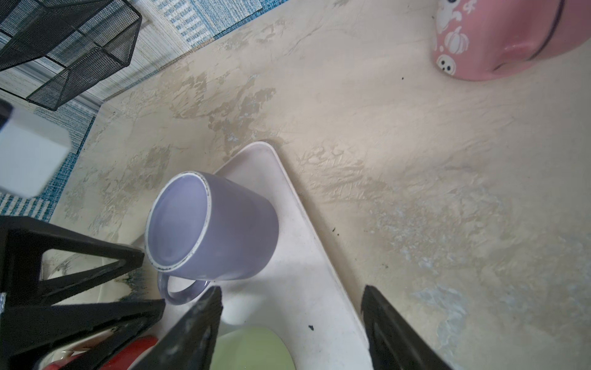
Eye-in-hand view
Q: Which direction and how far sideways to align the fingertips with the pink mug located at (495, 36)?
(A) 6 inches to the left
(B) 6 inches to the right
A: (B)
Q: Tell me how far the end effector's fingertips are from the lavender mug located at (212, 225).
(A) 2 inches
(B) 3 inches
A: (B)
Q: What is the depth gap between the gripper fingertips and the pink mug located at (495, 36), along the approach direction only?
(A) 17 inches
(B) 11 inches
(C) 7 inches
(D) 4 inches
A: (D)
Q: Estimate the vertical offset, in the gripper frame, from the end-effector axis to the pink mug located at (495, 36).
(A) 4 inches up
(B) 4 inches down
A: (A)
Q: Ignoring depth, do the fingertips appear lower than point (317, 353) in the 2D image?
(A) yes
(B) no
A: (B)
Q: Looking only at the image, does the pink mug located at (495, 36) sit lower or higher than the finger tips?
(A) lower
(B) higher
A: (B)
